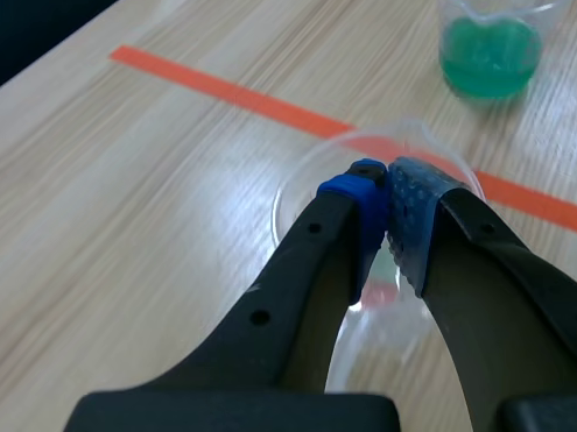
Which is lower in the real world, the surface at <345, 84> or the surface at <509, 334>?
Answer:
The surface at <345, 84>.
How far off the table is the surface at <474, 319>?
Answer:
Approximately 174 millimetres.
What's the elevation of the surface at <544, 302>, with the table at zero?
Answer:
Approximately 193 millimetres.
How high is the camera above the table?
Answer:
Approximately 259 millimetres.
